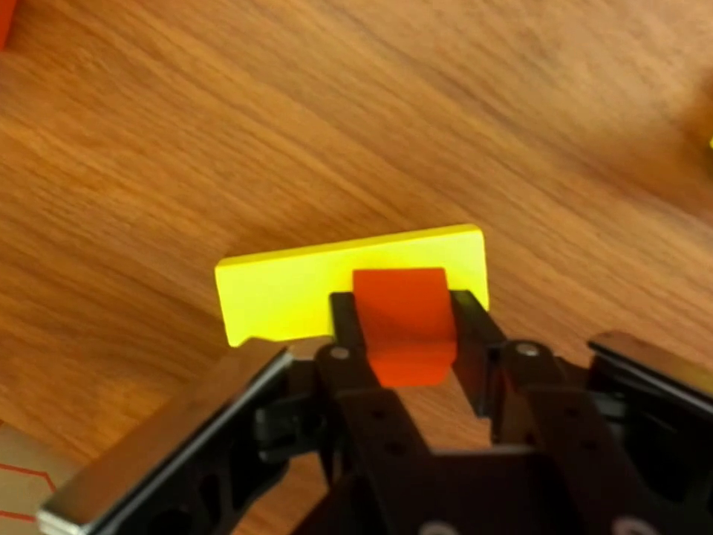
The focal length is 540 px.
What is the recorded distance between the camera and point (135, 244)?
19.8 cm

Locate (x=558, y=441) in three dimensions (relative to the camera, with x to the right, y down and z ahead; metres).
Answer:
(0.033, 0.029, 0.092)

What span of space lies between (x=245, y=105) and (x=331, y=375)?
11.1 cm

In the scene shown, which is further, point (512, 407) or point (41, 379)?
point (41, 379)

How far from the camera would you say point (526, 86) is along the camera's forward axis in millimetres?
188

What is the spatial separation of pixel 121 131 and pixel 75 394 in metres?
0.107

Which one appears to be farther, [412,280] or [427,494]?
[412,280]

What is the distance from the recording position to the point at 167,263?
20.0 centimetres

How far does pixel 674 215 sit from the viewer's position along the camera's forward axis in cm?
20.1

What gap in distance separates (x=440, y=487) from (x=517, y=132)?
5.67 inches

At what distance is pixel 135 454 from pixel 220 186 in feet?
0.395

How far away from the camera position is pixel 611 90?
0.621 feet

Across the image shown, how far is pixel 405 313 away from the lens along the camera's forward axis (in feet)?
0.528

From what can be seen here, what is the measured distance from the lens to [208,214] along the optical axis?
0.196 metres

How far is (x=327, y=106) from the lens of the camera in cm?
18.8

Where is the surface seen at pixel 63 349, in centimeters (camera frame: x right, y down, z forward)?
(-11.6, 3.2, 20.7)

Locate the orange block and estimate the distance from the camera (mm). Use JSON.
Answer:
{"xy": [405, 326], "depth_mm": 158}

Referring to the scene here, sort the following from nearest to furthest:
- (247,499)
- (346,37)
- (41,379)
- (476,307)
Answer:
(247,499) < (476,307) < (346,37) < (41,379)
